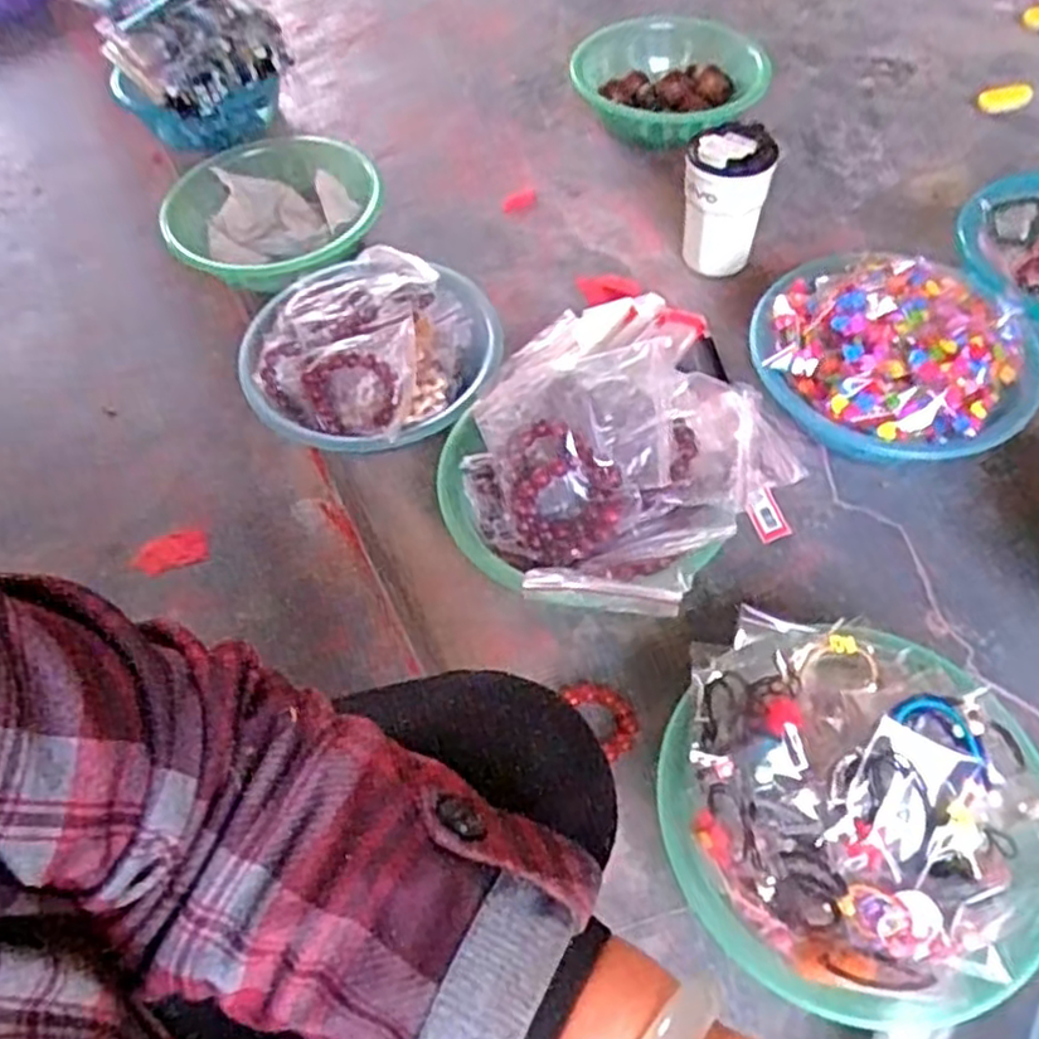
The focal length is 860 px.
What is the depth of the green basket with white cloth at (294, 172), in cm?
96.5
